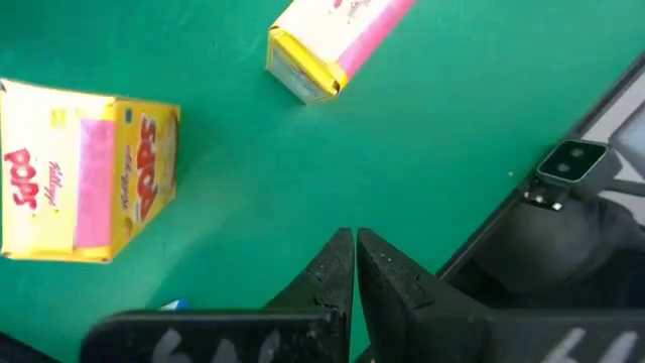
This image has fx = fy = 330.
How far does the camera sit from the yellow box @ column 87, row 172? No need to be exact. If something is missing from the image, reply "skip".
The yellow box @ column 87, row 172 sits about 130 mm away.
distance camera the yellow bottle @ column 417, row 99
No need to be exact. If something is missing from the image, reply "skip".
skip
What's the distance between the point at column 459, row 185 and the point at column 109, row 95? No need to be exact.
They're about 296 mm apart.
